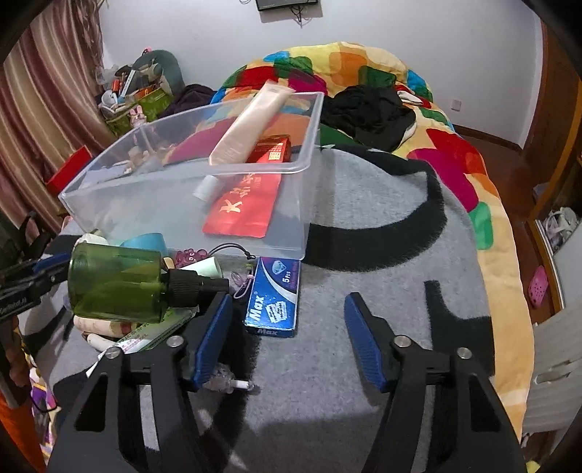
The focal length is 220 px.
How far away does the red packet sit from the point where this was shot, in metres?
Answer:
0.118 m.
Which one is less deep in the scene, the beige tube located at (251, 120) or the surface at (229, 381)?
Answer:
The surface at (229, 381).
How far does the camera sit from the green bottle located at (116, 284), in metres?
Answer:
0.084 m.
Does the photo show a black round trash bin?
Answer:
No.
